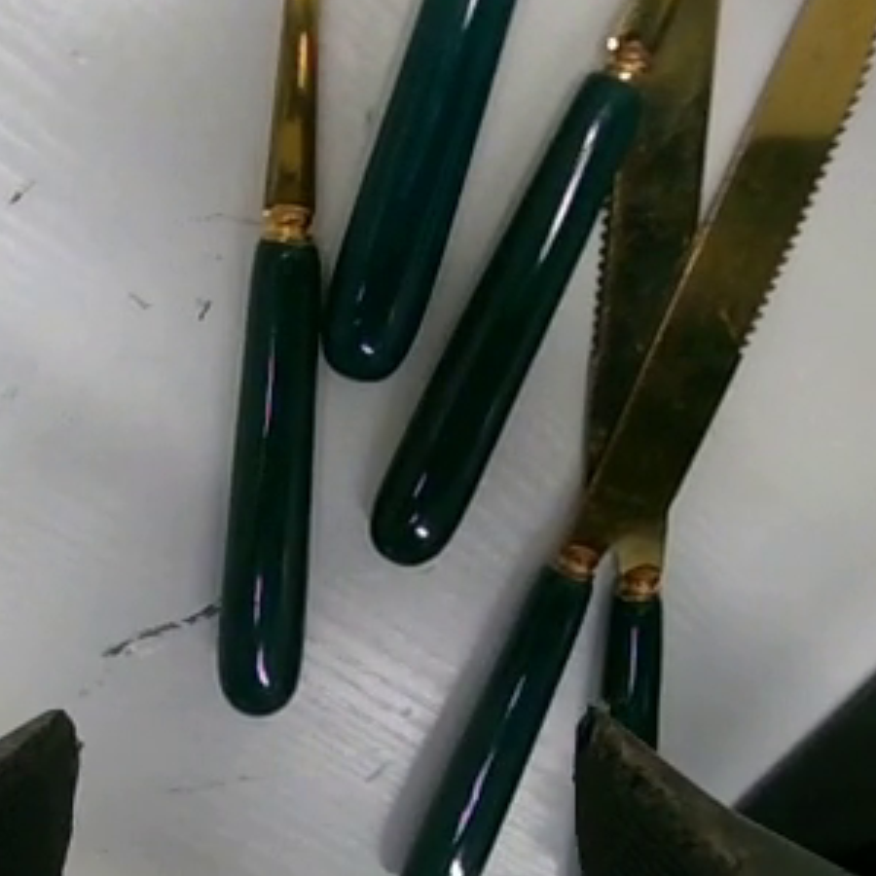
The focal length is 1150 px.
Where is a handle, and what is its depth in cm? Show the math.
Pixel: (454, 436)
Edge pixels: (394, 561), (612, 80)
Apparent span = √((612 - 394)² + (561 - 80)²) = 528 px
Actual span ≈ 8.1 cm
Distance = focal length × actual span / apparent span = 1150 × 8.1 / 528 = 17.6 cm
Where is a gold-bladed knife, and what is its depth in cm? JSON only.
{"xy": [699, 328], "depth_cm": 19.0}
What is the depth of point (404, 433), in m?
0.195
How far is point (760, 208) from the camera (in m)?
0.184
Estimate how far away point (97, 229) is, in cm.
17.5
